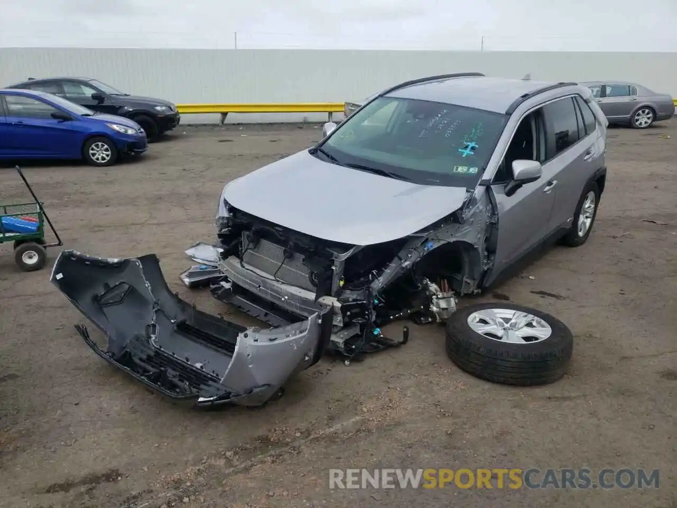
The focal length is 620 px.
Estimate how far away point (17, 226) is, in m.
6.246
